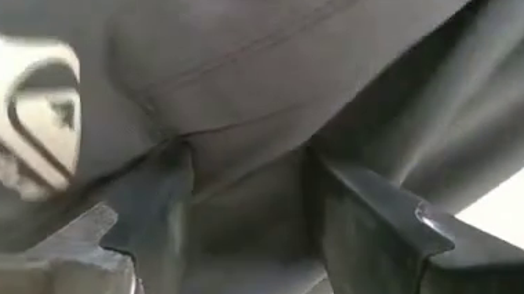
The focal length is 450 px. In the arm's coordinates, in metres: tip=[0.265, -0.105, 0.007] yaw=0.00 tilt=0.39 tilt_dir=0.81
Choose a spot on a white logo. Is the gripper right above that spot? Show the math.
White logo: at (8, 113)
Going straight down, the gripper lands at: (246, 167)
Gap right in the image ≈ -0.053 m
Gap up in the image ≈ 0.016 m
Image right, in the arm's axes = (cos(yaw), sin(yaw)) = (cos(0.00), sin(0.00)) = (1.000, 0.000)
Image up, in the arm's axes = (-sin(yaw), cos(yaw)) = (0.000, 1.000)
Move = gap right × image right + gap up × image up = -0.053 × (1.000, 0.000) + 0.016 × (0.000, 1.000) = (-0.053, 0.016) m
New position = tip + move = (0.265, -0.105) + (-0.053, 0.016) = (0.212, -0.089) m
Distance to move = √((-0.053)² + 0.016²) = 0.055 m
Lined up (within 0.02 m)? 0.055 ≥ 0.02, so no
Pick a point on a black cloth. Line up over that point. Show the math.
Black cloth: at (235, 148)
Going straight down, the gripper lands at: (246, 167)
Gap right in the image ≈ -0.006 m
Gap up in the image ≈ 0.008 m
Image right, in the arm's axes = (cos(yaw), sin(yaw)) = (cos(0.00), sin(0.00)) = (1.000, 0.000)
Image up, in the arm's axes = (-sin(yaw), cos(yaw)) = (0.000, 1.000)
Move = gap right × image right + gap up × image up = -0.006 × (1.000, 0.000) + 0.008 × (0.000, 1.000) = (-0.006, 0.008) m
New position = tip + move = (0.265, -0.105) + (-0.006, 0.008) = (0.259, -0.097) m
Distance to move = √((-0.006)² + 0.008²) = 0.010 m
Already lined up (within 0.02 m)? 0.010 < 0.02, so yes
